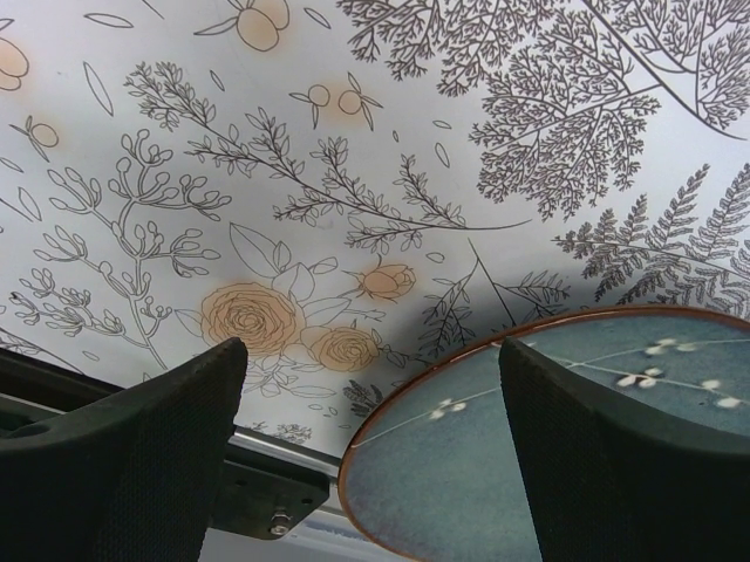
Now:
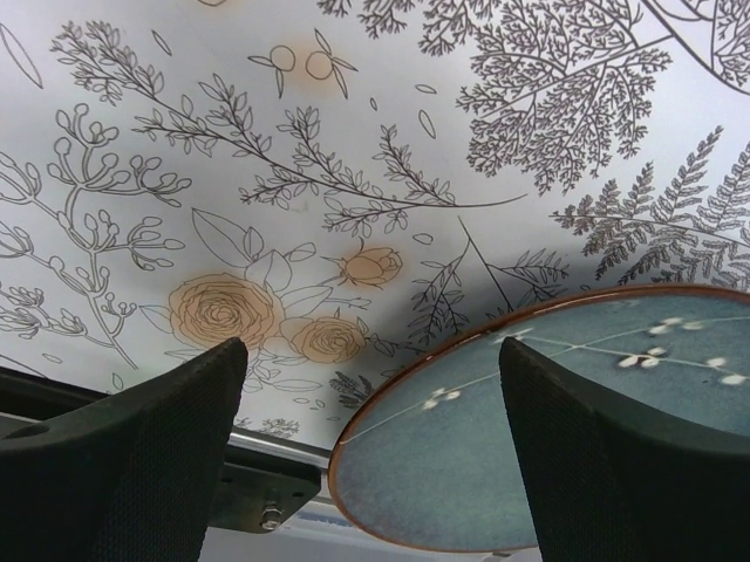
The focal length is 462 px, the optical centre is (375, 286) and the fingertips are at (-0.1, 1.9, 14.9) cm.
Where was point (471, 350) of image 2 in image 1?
[477, 361]
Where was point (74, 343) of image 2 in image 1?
[112, 342]
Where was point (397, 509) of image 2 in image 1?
[402, 520]
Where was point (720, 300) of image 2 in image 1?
[709, 322]
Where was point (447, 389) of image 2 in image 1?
[453, 400]
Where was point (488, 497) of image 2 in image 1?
[490, 512]
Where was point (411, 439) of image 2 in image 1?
[418, 449]
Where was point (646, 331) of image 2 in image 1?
[642, 352]
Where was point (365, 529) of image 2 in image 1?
[370, 538]
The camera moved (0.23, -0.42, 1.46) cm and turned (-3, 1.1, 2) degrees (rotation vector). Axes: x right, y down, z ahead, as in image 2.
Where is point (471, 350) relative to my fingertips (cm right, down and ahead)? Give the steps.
In image 1: (477, 361)
Lens distortion: small
With the camera's turn undone = (477, 361) rotated by (3, -1.1, -2) degrees = (469, 333)
Disparity in y = 333 − 350 = -17 px
Pixels from centre = 333 − 286 = 47 px
Depth = (focal length × move down − pixels from centre × move ahead) ÷ disparity = (462 × (-0.42) − 47 × 1.46) ÷ (-17) = (-194.04 − 68.62) ÷ (-17) = -262.66 ÷ (-17) = 15.5 cm
Right of the camera = (x − centre x) × depth ÷ focal length = (471 − 375) × 15.5 ÷ 462 = 3.2 cm
Down from the camera = (y − centre y) × depth ÷ focal length = (350 − 286) × 15.5 ÷ 462 = 2.1 cm
Offset = (right, down, depth) − fingertips = (3.2, 2.1, 15.5) − (-0.1, 1.9, 14.9) = (3.3, 0.2, 0.6) cm
If I closed now, would that point be between the fingertips? maybe
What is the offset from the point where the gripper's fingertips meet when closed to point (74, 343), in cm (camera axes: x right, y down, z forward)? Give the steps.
In image 1: (112, 342)
Lens distortion: small
With the camera's turn undone = (112, 342) rotated by (3, -1.1, -2) degrees = (103, 327)
Disparity in x = 103 − 74 = 29 px
Pixels from centre = 103 − 375 = -272 px
Depth = (focal length × move right − pixels from centre × move ahead) ÷ disparity = (462 × 0.23 − (-272) × 1.46) ÷ 29 = (106.26 − (-397.12)) ÷ 29 = 503.38 ÷ 29 = 17.4 cm
Right of the camera = (x − centre x) × depth ÷ focal length = (74 − 375) × 17.4 ÷ 462 = -11.3 cm
Down from the camera = (y − centre y) × depth ÷ focal length = (343 − 286) × 17.4 ÷ 462 = 2.1 cm
Offset = (right, down, depth) − fingertips = (-11.3, 2.1, 17.4) − (-0.1, 1.9, 14.9) = (-11.2, 0.2, 2.5) cm
If I closed now, would that point be between the fingertips? no
